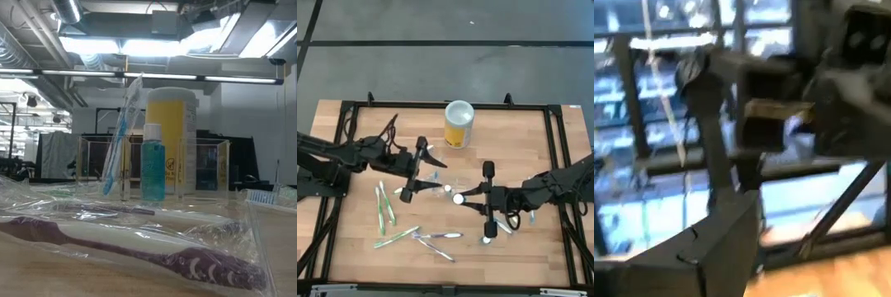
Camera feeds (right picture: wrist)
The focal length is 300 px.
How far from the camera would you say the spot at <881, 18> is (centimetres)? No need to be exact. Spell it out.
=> Twenty centimetres.
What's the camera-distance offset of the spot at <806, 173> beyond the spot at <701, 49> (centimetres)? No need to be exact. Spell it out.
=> Fifty-seven centimetres.
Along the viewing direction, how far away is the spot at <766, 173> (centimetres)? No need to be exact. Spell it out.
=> One hundred five centimetres.
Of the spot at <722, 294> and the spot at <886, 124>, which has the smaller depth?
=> The spot at <722, 294>.
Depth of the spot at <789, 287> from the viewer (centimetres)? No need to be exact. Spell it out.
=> Fifty-six centimetres.
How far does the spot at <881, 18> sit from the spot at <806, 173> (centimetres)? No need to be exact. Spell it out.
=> Eighty-nine centimetres.
